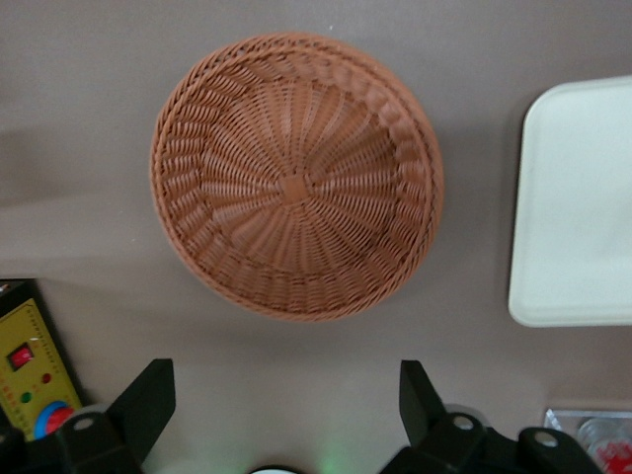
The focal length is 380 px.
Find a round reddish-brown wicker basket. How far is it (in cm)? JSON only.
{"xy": [297, 172], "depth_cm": 40.7}
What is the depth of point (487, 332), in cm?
47.6
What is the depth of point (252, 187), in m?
0.42
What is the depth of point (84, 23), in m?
0.39
